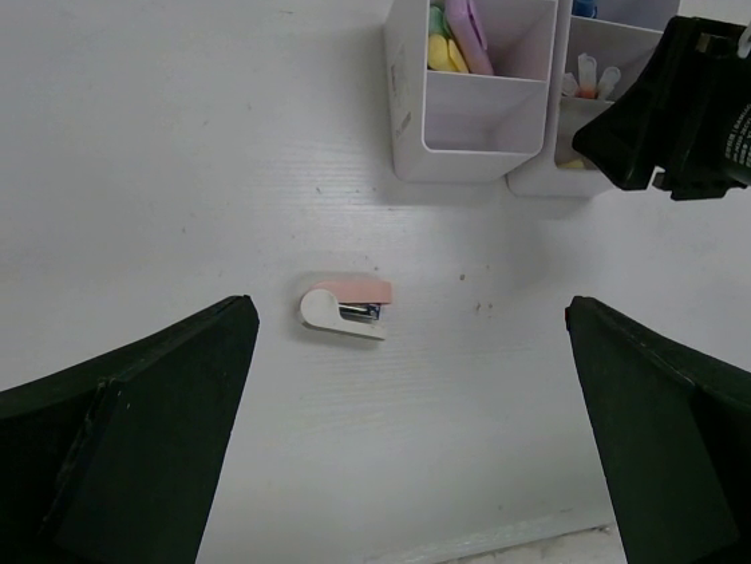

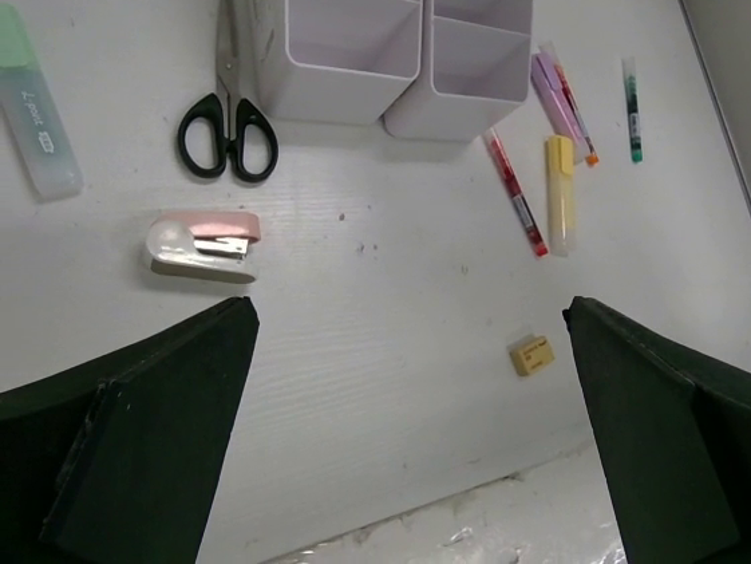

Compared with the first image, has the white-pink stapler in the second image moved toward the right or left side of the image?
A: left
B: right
A
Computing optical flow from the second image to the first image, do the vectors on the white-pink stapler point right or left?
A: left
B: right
B
